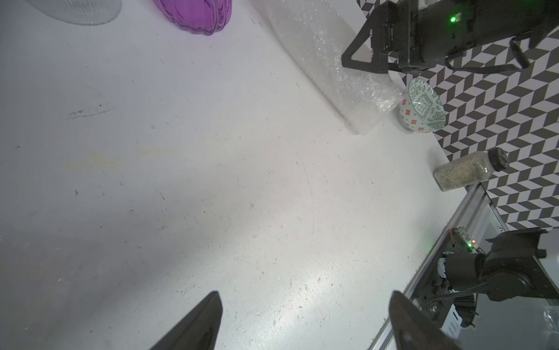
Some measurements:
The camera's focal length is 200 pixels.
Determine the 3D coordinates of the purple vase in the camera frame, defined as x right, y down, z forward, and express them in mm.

(-125, -223, 286)

